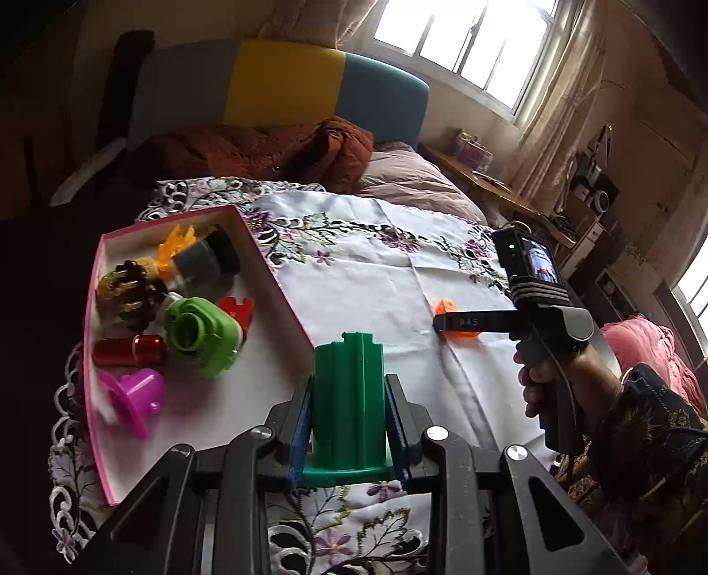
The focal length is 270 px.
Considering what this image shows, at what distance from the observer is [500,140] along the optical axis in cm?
127.2

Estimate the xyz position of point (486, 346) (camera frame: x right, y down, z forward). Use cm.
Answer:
(18.6, 5.0, 33.0)

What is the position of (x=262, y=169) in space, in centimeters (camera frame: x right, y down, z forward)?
(-20.6, -33.6, 57.3)

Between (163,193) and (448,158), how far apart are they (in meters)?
1.270

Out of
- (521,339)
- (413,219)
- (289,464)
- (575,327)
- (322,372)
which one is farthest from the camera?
(413,219)

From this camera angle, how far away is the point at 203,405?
0.182m

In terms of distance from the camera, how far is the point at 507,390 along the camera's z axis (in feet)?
0.937

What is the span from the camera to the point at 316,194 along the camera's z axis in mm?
462

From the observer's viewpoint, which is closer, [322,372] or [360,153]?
[322,372]

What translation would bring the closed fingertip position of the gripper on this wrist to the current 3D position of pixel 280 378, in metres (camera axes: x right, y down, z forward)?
(-0.056, 0.023, 0.087)

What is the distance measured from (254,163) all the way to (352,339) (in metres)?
0.653

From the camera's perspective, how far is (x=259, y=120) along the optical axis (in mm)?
721

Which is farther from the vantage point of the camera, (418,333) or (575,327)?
(418,333)

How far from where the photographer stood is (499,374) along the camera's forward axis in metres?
0.300

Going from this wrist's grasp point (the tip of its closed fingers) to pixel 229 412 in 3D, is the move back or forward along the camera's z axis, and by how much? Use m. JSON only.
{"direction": "forward", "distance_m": 0.055}

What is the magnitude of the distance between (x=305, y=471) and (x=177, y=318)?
154mm

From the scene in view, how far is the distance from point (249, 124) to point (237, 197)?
56.7cm

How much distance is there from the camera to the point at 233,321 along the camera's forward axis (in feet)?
0.625

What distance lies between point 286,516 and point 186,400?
0.116 m

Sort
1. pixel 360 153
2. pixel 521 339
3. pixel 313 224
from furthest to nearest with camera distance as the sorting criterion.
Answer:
pixel 360 153, pixel 313 224, pixel 521 339

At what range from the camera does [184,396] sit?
0.180 m

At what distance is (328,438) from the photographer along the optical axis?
9.2cm

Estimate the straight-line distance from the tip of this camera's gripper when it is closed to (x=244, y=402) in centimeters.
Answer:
11.1

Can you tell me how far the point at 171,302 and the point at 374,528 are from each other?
240 millimetres

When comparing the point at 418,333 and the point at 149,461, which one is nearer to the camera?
the point at 149,461

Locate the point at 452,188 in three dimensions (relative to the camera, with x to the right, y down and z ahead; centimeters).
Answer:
(30.8, -35.9, 71.1)

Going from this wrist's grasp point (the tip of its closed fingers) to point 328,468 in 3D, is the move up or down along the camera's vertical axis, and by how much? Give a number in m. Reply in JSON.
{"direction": "down", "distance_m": 0.023}
